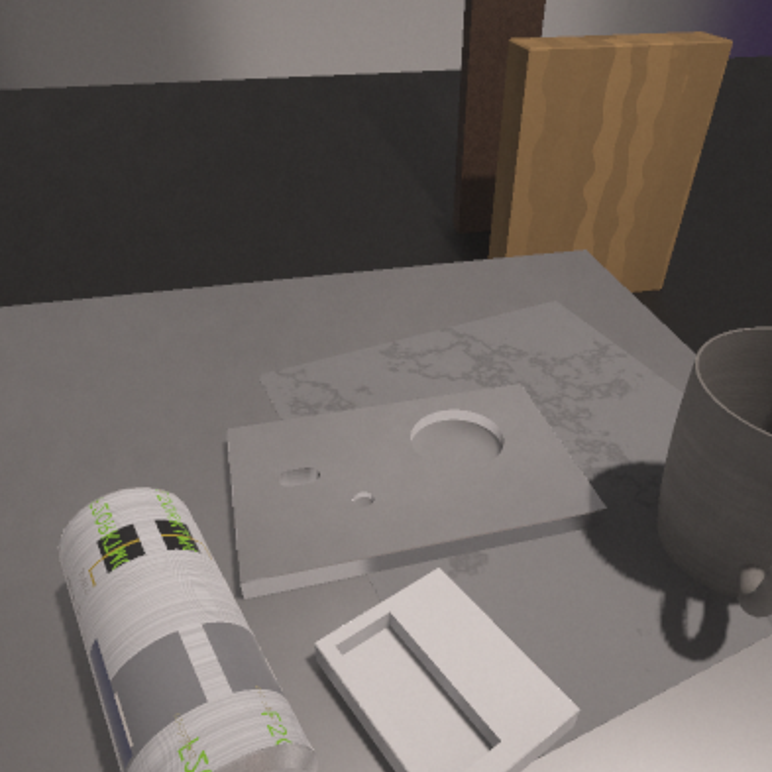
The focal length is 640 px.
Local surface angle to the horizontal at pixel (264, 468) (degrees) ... 0
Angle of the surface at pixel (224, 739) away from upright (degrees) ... 82
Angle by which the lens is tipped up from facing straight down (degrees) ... 55
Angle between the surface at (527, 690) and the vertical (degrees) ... 90
